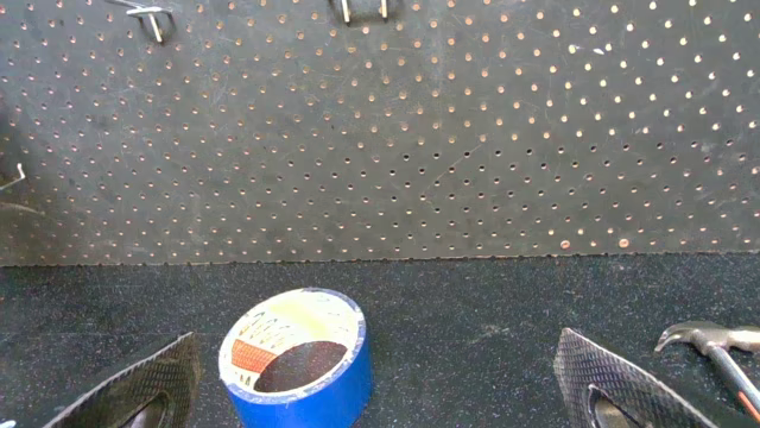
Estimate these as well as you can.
Q: Estimate depth: the pegboard seen at (473, 128).
Options: 31.3 cm | 142.4 cm | 66.8 cm | 303.8 cm
A: 31.3 cm
Q: In the wrist view, how should the gripper be shifted to sit in line with the hammer seen at (714, 339)?
Options: 21.6 cm to the right, 11.4 cm down | 21.6 cm to the left, 11.4 cm up | 21.6 cm to the left, 11.4 cm down | 21.6 cm to the right, 11.4 cm up
A: 21.6 cm to the right, 11.4 cm down
Q: Camera distance of the tape roll seen at (293, 352)?
Options: 28.8 cm | 54.0 cm
A: 28.8 cm
Q: How big is the sideways gap from the hand to the pegboard seen at (473, 128), and which way?
Options: 7.2 cm to the right | 7.2 cm to the left
A: 7.2 cm to the right
Q: Give the along-axis distance from the fingertip plane to the hammer seen at (714, 339).
Options: 11.4 cm | 17.7 cm
A: 11.4 cm
